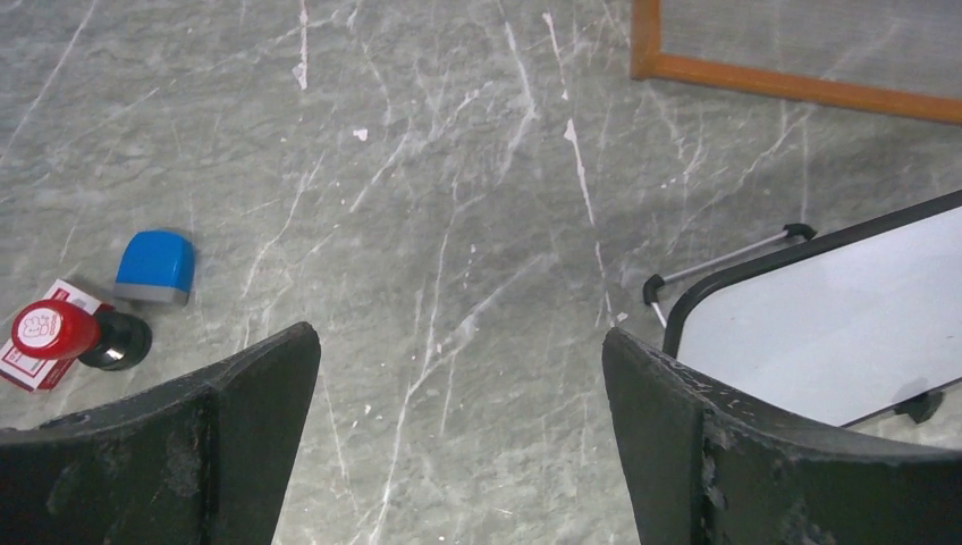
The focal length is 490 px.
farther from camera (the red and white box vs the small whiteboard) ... red and white box
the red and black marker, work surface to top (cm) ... 7.6
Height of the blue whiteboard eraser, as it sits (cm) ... 2.2
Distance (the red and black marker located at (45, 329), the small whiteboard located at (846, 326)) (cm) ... 44.0
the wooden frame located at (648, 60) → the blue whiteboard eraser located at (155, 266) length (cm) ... 41.8
